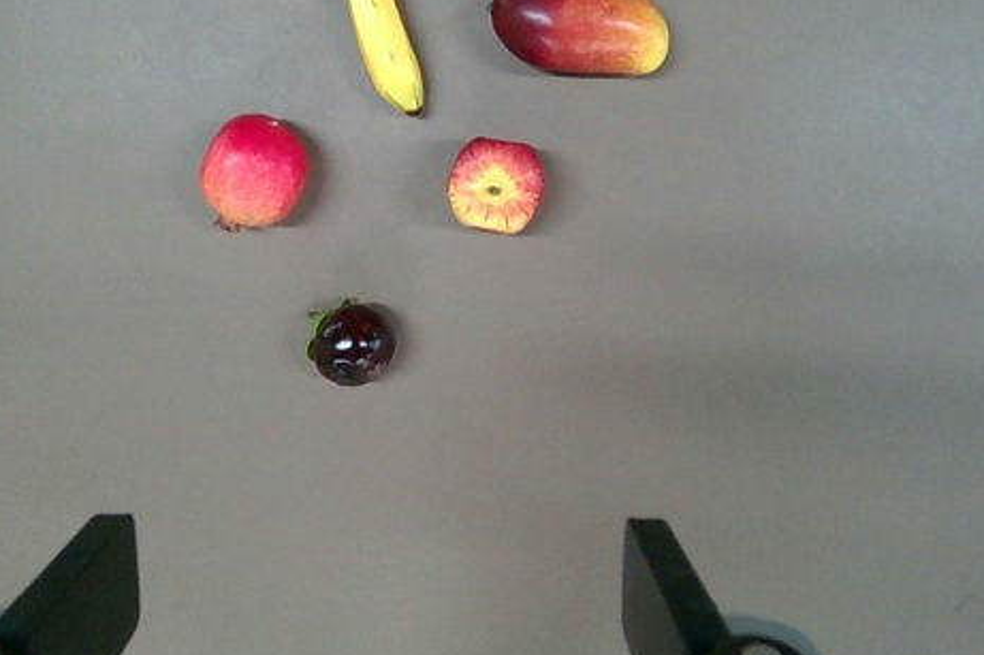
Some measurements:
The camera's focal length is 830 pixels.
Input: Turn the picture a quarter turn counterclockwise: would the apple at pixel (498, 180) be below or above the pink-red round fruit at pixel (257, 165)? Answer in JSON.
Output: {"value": "above"}
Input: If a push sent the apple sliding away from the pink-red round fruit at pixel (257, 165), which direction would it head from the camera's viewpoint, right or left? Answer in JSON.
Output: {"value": "right"}
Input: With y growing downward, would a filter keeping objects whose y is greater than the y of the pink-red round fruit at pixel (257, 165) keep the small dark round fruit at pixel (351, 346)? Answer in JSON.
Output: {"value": "yes"}
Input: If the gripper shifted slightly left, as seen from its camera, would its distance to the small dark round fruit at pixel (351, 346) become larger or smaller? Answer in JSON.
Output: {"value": "smaller"}
